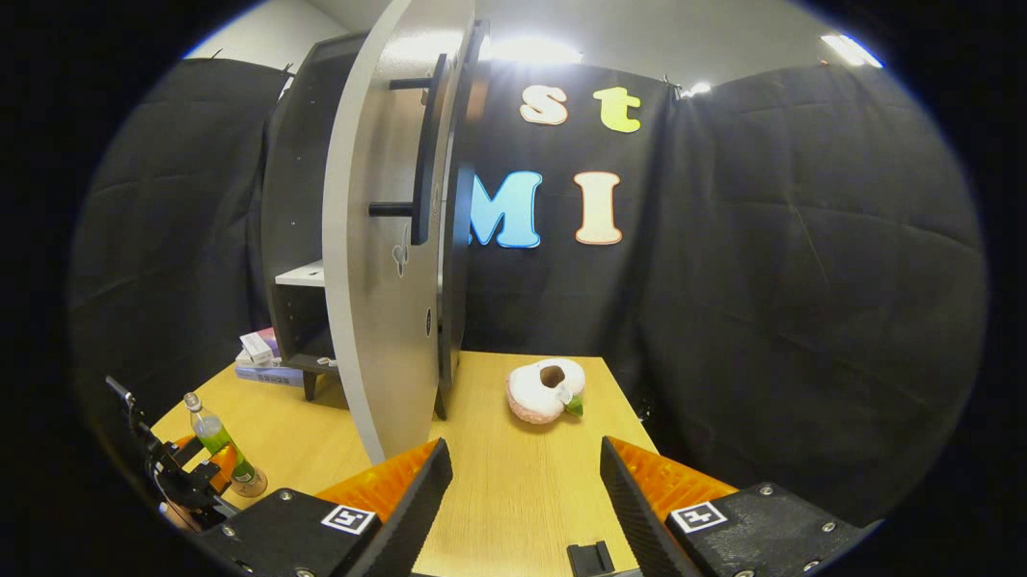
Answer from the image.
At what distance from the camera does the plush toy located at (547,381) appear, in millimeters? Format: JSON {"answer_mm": 596}
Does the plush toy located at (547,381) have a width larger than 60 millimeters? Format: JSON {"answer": true}
